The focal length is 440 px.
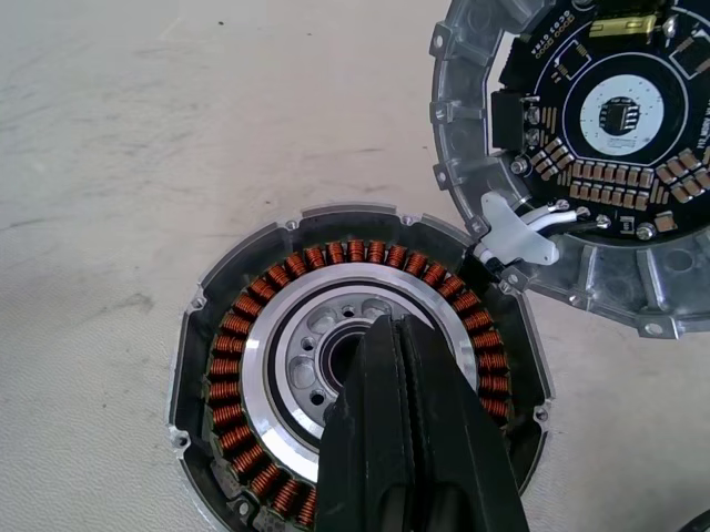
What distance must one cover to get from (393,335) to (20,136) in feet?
0.645

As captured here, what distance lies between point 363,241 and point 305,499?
0.073 metres

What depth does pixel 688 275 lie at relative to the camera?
0.085 m

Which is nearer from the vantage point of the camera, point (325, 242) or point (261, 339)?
point (261, 339)

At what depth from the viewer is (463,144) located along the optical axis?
11.6 centimetres

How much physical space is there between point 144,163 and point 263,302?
99 mm

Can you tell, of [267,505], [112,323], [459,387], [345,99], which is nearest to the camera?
[459,387]

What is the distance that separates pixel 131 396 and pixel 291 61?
173mm

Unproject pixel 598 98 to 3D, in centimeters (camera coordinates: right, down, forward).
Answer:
(5.1, -3.4, 9.0)

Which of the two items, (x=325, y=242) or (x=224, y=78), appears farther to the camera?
(x=224, y=78)

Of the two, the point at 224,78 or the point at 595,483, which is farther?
the point at 224,78

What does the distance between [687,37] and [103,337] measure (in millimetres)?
166

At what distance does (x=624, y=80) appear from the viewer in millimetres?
86

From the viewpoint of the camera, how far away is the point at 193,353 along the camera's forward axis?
110 millimetres

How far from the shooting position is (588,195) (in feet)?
0.321

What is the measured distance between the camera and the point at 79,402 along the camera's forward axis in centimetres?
12.8

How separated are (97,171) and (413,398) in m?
0.168

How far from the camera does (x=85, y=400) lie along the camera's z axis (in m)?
0.128

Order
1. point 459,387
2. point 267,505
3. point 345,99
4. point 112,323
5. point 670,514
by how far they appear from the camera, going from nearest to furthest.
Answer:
point 459,387
point 267,505
point 670,514
point 112,323
point 345,99

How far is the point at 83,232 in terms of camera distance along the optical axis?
16.1 cm

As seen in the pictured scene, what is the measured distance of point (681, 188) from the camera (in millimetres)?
83

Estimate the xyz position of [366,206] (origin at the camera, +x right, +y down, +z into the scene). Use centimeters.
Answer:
(0.4, -1.7, 13.4)

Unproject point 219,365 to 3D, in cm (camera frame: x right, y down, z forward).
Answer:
(-3.4, 2.6, 11.1)
